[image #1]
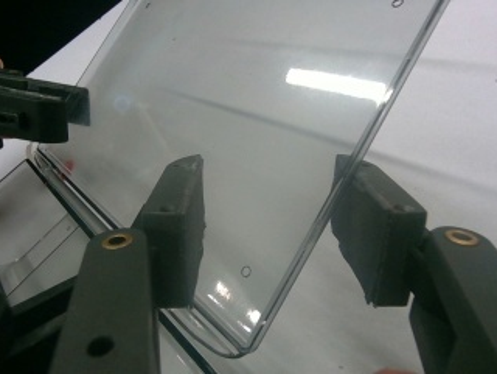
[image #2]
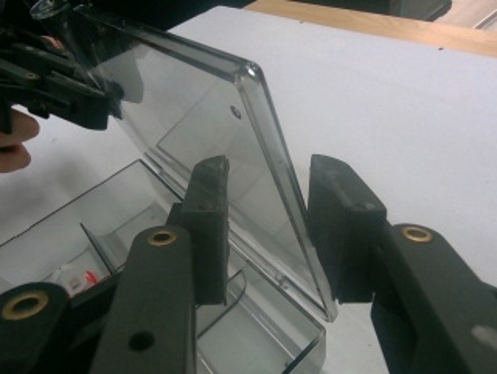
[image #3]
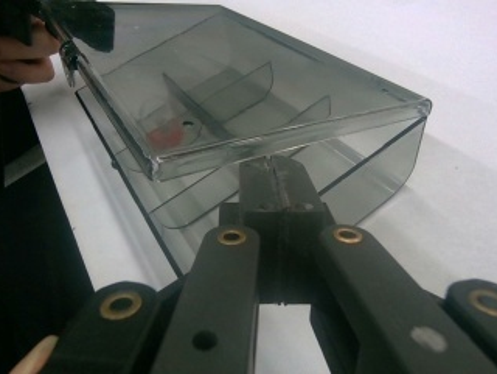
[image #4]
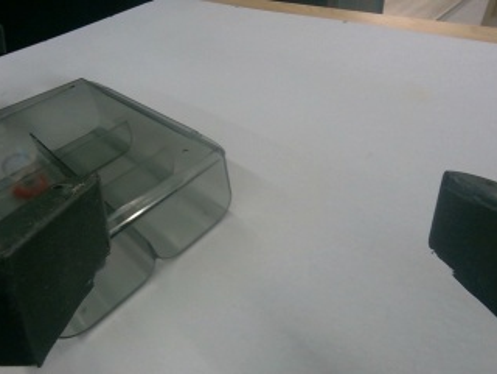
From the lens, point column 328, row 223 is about 0.204 m away.
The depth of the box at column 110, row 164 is 0.266 m.
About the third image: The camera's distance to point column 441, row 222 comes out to 0.159 m.
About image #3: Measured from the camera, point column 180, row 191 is 0.202 m away.
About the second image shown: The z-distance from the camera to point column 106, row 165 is 0.326 m.
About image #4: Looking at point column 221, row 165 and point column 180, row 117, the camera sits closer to point column 221, row 165.
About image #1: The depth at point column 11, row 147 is 0.321 m.
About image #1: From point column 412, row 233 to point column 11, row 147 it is 0.366 m.
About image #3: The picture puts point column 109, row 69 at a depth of 0.171 m.
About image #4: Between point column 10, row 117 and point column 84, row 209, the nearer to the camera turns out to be point column 84, row 209.
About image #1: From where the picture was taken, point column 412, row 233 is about 0.071 m away.
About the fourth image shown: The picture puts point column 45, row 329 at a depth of 0.064 m.
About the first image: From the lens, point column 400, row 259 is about 0.072 m away.
